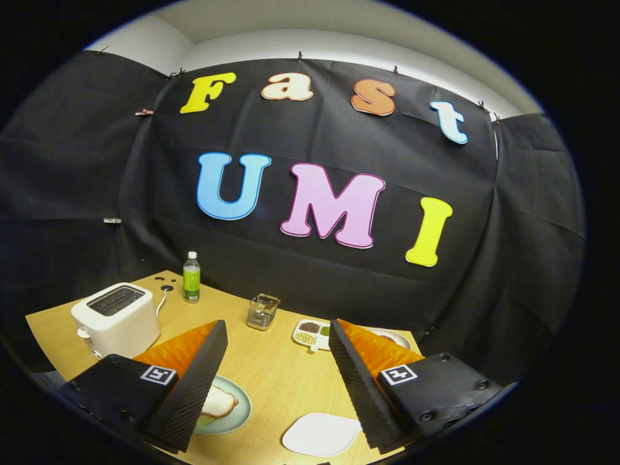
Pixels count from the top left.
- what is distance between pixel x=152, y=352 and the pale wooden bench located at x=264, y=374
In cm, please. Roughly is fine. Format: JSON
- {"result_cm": 46}
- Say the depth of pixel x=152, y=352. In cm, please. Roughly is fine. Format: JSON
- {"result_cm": 7}
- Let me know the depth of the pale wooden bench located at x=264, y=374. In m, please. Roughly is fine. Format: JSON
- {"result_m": 0.40}
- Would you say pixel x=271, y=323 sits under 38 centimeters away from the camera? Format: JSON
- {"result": false}
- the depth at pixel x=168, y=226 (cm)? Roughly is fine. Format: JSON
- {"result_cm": 84}
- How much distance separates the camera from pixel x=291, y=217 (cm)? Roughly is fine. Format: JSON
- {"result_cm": 78}
